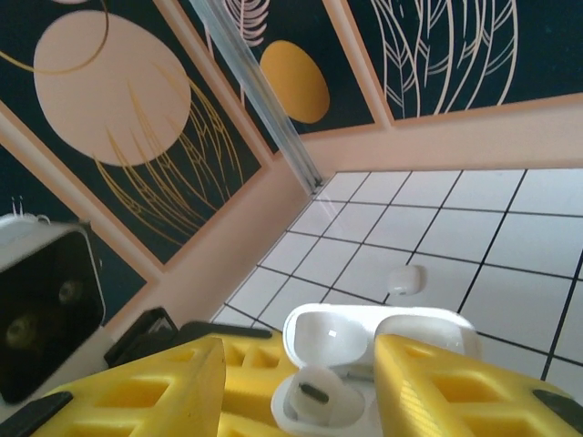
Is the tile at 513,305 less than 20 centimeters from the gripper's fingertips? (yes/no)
no
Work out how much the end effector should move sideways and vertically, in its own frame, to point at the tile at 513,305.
253 millimeters right / 197 millimeters down
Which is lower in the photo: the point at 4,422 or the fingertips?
the point at 4,422
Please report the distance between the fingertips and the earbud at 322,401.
about 17 millimeters
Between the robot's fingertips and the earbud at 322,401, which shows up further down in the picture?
the earbud at 322,401
